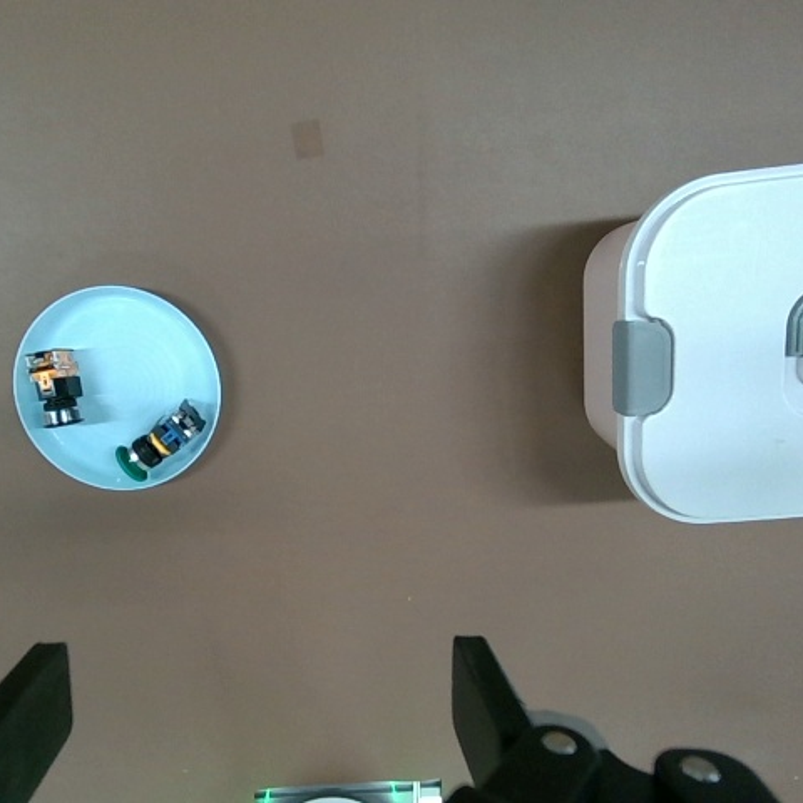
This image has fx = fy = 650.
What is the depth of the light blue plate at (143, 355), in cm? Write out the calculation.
Actual span ~ 18.5 cm
Edge pixels: (14, 388), (219, 388)
Apparent span = 219 - 14 = 205 px
Depth = focal length * actual span / apparent span = 650 * 18.5 / 205 = 58.7 cm
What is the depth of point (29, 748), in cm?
12.8
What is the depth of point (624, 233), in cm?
46.4
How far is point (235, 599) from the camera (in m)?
0.63
